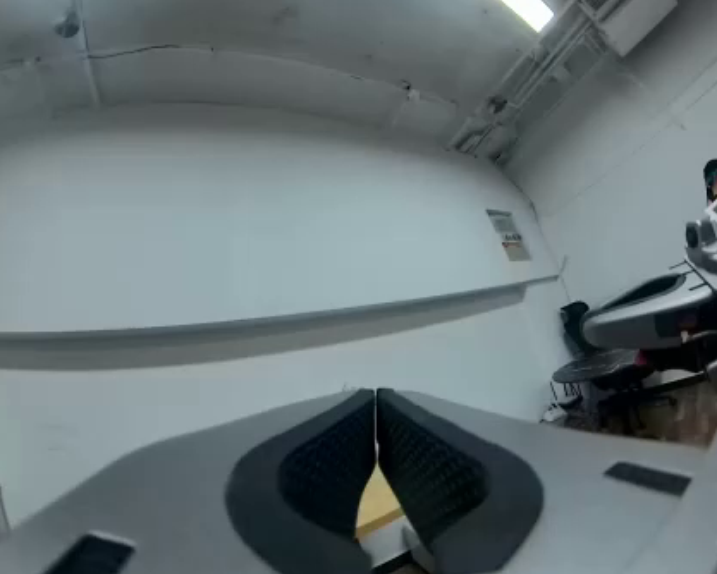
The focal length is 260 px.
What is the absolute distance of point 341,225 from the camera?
151.0 cm

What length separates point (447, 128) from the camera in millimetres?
2267

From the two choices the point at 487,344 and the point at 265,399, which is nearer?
the point at 265,399

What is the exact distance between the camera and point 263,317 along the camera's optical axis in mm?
1153

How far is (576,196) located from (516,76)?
4.517 feet

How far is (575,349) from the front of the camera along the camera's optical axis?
2.11 meters

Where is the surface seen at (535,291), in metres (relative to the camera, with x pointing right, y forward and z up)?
(1.710, 2.217, -0.067)

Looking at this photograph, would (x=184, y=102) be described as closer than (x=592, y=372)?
No

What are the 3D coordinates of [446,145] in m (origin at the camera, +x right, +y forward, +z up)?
(0.921, 2.403, 1.486)

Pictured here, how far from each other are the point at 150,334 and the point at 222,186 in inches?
34.00

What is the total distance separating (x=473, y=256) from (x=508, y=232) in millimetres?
702

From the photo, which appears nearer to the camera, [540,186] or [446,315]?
[446,315]

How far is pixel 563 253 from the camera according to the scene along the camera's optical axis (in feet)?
7.67

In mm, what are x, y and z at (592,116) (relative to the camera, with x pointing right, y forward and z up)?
(2392, 1741, 1704)

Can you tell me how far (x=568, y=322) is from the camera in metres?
2.05

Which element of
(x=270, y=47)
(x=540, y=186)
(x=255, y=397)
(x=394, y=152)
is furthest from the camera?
(x=540, y=186)

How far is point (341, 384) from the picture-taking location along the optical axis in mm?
1327

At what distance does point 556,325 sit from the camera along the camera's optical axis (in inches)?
84.77

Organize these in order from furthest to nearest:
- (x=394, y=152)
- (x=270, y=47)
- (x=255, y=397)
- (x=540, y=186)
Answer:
(x=540, y=186) > (x=394, y=152) > (x=270, y=47) > (x=255, y=397)

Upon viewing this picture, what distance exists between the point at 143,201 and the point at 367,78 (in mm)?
1666

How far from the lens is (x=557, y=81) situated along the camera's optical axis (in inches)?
72.88

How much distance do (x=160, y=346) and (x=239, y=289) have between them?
48.2 cm

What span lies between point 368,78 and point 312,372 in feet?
6.54
